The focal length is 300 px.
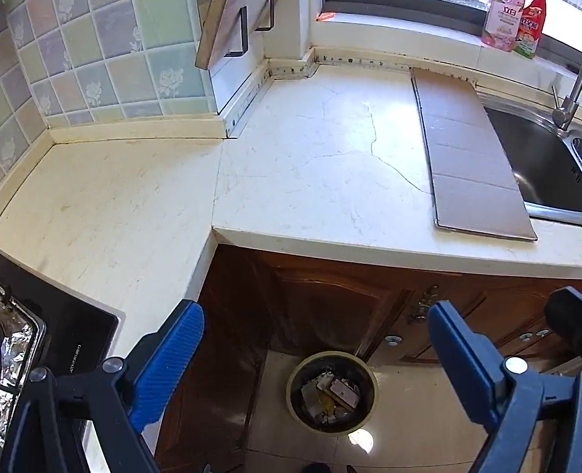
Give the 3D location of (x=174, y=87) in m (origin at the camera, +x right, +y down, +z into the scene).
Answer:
(-0.193, -0.233, 0.418)

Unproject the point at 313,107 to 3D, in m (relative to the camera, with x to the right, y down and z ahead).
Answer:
(0.038, -0.238, 0.522)

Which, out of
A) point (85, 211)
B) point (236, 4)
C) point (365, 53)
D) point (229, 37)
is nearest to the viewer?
point (236, 4)

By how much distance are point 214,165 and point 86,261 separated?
0.237m

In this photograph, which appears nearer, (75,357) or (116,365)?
(116,365)

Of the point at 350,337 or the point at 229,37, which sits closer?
the point at 229,37

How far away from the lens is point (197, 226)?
14.65 inches

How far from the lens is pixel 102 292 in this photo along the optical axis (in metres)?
0.322

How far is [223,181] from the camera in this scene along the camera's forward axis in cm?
41.7

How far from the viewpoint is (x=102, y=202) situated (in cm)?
41.3

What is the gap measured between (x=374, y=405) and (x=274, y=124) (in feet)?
2.224

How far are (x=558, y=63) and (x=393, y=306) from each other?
0.908 meters

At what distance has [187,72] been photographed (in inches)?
15.51

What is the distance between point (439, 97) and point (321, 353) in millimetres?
675

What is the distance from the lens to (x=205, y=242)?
14.08 inches

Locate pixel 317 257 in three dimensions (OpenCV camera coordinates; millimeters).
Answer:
(32, 25, 370)

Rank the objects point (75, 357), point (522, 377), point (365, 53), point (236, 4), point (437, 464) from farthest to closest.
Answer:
point (437, 464)
point (365, 53)
point (236, 4)
point (75, 357)
point (522, 377)

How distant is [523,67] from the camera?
52.3 centimetres

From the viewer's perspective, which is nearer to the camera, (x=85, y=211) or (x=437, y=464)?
(x=85, y=211)

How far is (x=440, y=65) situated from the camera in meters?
0.592

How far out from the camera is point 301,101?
53.6 centimetres

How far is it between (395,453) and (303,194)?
89.2 centimetres

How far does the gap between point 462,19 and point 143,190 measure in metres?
0.882
